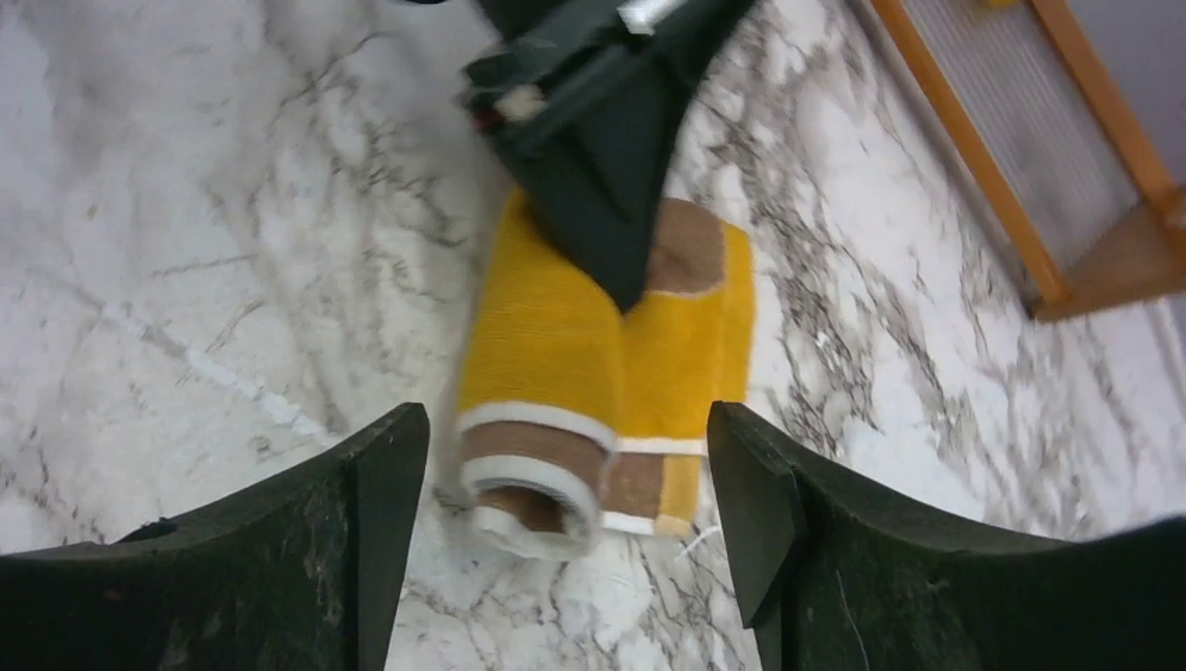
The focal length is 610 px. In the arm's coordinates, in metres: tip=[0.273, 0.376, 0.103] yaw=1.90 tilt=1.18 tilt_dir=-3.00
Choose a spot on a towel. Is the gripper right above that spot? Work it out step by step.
Towel: at (590, 385)
Going straight down, the gripper lands at: (522, 431)
Error right in the picture: about 0.022 m
Error up in the picture: about 0.016 m
Picture right, in the arm's axes = (cos(yaw), sin(yaw)) = (cos(1.90), sin(1.90)) = (-0.323, 0.946)
Picture up, in the arm's axes = (-sin(yaw), cos(yaw)) = (-0.946, -0.323)
Move = error right * picture right + error up * picture up = 0.022 * (-0.323, 0.946) + 0.016 * (-0.946, -0.323) = (-0.022, 0.016) m
Goal = tip + move = (0.273, 0.376) + (-0.022, 0.016) = (0.251, 0.392) m
Length of the move = sqrt((-0.022)^2 + 0.016^2) = 0.027 m
Lined up (within 0.02 m)? 0.027 >= 0.02, so no
